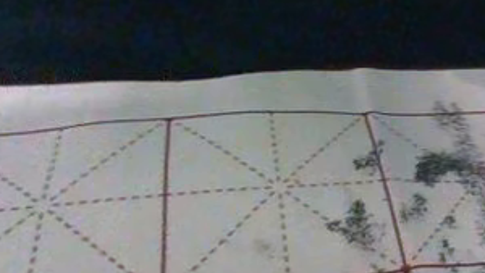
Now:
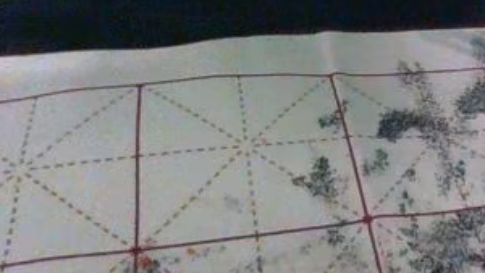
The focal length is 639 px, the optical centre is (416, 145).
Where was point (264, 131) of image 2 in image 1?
[297, 171]
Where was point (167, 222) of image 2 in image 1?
[195, 266]
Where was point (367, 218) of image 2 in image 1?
[406, 268]
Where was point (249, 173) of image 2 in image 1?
[282, 216]
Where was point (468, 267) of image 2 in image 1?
out of view
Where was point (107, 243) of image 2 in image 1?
out of view
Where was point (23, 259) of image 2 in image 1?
out of view
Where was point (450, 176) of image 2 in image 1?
out of view
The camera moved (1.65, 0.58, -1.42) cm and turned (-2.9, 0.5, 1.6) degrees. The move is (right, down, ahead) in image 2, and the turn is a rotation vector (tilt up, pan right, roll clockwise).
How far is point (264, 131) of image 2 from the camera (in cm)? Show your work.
Same point in image 1: (297, 171)
Lens distortion: small
With the camera's turn undone = (297, 171) rotated by (2.9, -0.5, -1.6) degrees = (292, 142)
Shift in x = 292 - 264 = 28 px
Pixels from centre = 292 - 416 = -124 px
Depth = (focal length * move right - pixels from centre * move ahead) / shift = (639 * 1.65 - (-124) * (-1.42)) / 28 = (1054.35 - 176.08) / 28 = 878.27 / 28 = 31.4 cm
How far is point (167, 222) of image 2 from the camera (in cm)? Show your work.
Same point in image 1: (195, 266)
Lens distortion: small
With the camera's turn undone = (195, 266) rotated by (2.9, -0.5, -1.6) degrees = (194, 239)
Shift in x = 194 - 167 = 27 px
Pixels from centre = 194 - 416 = -222 px
Depth = (focal length * move right - pixels from centre * move ahead) / shift = (639 * 1.65 - (-222) * (-1.42)) / 27 = (1054.35 - 315.24) / 27 = 739.11 / 27 = 27.4 cm
